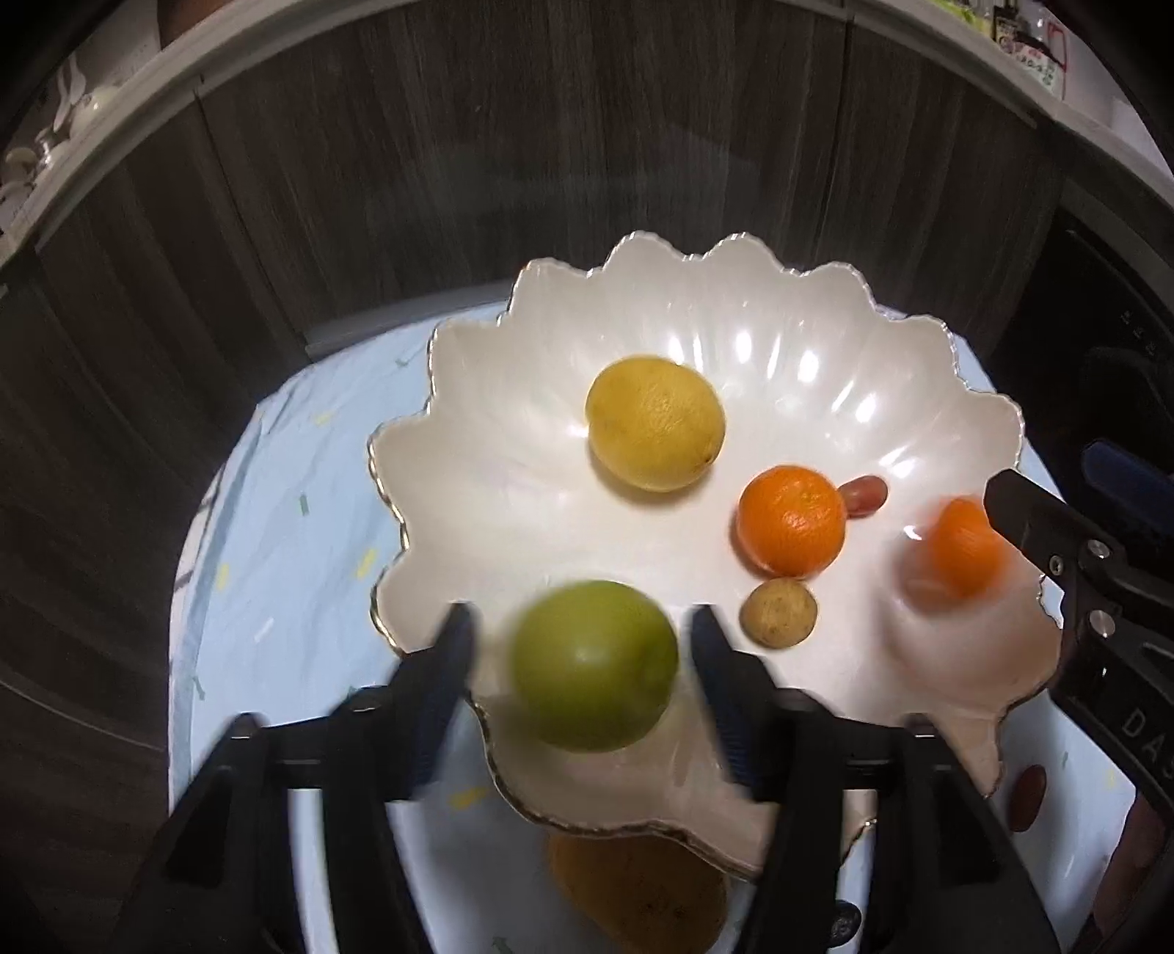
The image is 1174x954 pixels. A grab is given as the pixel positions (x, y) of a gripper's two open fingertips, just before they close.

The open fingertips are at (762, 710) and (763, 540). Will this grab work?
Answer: Yes

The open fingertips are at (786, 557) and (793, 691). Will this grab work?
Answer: Yes

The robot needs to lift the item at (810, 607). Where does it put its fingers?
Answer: [[730, 577], [816, 666]]

